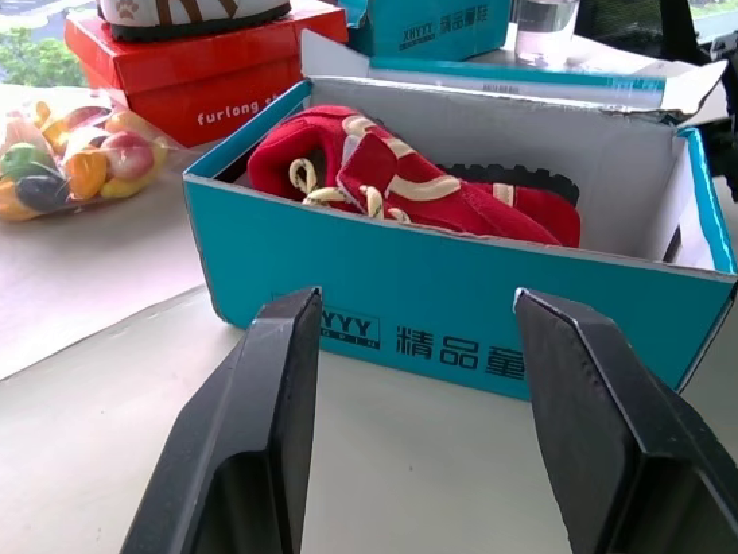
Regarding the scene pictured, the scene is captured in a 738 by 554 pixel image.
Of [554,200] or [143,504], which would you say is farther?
[554,200]

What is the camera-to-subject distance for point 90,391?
231 mm

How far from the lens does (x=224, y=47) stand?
0.366 m

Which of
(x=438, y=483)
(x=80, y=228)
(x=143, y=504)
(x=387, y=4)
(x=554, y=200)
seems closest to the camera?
(x=143, y=504)

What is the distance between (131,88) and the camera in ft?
1.125

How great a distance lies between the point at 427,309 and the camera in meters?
0.204

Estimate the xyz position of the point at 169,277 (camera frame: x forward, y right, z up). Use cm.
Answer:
(28.4, -10.8, 0.0)

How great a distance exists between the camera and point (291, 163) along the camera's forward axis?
0.214 m

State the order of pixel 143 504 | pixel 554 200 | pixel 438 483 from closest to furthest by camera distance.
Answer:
pixel 143 504, pixel 438 483, pixel 554 200

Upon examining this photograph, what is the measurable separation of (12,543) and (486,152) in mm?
262

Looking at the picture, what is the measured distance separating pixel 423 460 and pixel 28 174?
27.1cm

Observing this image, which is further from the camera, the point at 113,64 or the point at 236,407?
the point at 113,64

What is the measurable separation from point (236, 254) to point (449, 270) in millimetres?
91

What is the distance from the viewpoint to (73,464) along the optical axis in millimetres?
204

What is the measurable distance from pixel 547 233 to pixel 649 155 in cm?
7.9

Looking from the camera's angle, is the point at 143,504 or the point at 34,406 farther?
the point at 34,406

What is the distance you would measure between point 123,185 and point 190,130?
3.19 inches

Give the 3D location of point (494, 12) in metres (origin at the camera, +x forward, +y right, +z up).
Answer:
(0.556, 0.133, 0.281)

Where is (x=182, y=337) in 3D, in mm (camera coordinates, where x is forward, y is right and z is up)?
(253, -90, -29)

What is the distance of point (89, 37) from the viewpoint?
1.197 ft

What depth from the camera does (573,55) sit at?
58.0 cm

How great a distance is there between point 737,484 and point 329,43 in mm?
293

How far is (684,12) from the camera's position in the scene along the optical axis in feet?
2.930
